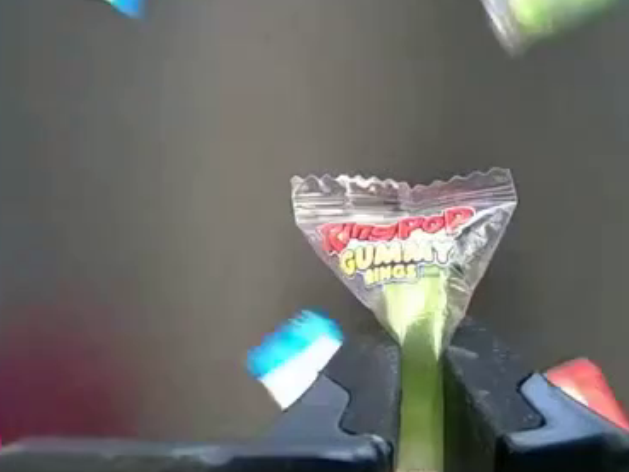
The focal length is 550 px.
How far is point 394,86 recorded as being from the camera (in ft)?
0.764

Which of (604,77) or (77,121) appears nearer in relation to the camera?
(604,77)

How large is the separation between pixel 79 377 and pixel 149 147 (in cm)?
10.7

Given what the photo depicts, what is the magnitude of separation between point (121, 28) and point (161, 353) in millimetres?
146

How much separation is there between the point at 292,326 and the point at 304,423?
0.575 ft

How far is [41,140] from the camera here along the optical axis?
254 mm

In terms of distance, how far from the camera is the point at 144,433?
24.5 centimetres

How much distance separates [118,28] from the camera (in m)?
0.250

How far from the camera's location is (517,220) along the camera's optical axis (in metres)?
0.225

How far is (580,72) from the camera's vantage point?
0.730 ft

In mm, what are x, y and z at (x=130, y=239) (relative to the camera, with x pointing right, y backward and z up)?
(-81, -247, -1)

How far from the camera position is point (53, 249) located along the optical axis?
0.252m

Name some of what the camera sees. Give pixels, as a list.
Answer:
- clear gummy packet [404, 247]

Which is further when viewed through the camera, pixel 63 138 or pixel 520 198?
pixel 63 138

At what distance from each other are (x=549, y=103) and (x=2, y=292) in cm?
25.4

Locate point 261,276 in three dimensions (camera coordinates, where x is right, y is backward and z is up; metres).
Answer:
(-0.022, -0.239, -0.018)

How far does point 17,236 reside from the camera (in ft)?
0.835

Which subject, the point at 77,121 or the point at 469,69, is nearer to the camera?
the point at 469,69
